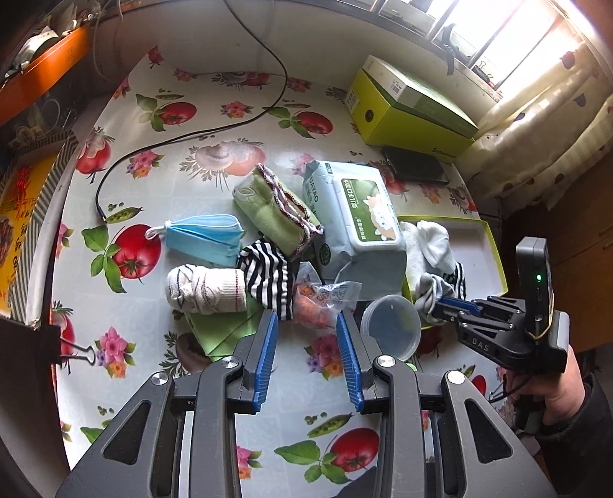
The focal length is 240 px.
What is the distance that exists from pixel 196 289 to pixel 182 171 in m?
0.181

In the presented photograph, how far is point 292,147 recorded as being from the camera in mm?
339

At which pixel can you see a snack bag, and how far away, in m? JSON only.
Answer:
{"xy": [322, 303], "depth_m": 0.228}

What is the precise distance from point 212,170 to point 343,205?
0.595 feet

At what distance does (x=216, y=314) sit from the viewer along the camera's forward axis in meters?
0.216

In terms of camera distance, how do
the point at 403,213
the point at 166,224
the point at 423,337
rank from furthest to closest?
the point at 403,213 > the point at 423,337 > the point at 166,224

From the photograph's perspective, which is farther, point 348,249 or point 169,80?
point 169,80

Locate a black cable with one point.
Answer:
(184, 136)

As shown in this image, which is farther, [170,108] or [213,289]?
[170,108]

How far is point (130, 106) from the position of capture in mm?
251

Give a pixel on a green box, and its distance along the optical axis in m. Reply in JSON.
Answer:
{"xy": [414, 111], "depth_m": 0.316}

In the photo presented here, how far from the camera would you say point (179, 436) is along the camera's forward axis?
2.20 inches

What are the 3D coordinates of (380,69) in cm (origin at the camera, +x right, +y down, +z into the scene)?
(13.5, -33.5, 30.5)

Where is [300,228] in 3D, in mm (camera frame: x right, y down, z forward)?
(-5, -29, 240)

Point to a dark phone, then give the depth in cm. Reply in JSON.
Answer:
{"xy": [418, 165], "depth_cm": 40.5}

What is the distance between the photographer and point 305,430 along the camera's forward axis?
0.209 meters

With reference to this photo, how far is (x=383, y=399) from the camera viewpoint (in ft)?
0.213

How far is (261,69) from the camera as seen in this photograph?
1.233ft

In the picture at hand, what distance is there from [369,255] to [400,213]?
16.2 centimetres

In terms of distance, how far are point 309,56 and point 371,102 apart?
17.3 centimetres

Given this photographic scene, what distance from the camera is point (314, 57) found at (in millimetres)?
357
